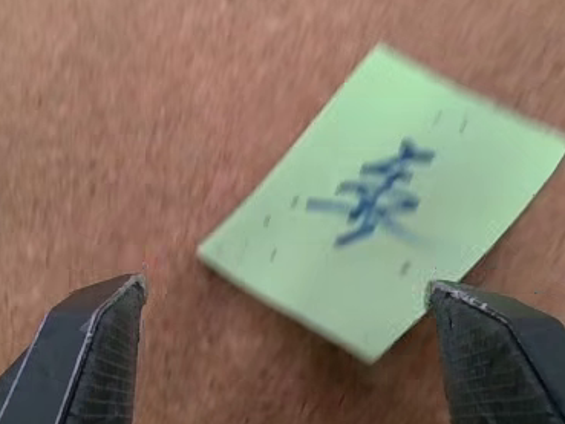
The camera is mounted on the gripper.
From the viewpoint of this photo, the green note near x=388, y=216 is 13.7 centimeters away.
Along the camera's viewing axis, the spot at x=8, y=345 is 13.4 centimeters out.
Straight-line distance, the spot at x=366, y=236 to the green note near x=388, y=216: 0.7 centimeters.
